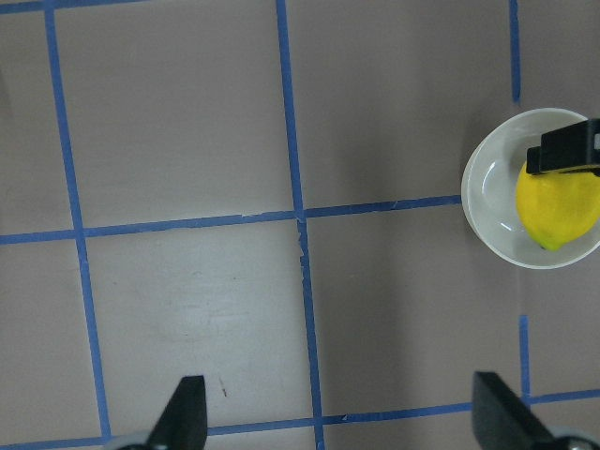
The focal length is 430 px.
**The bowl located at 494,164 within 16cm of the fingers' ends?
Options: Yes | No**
No

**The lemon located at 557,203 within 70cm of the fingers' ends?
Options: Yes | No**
Yes

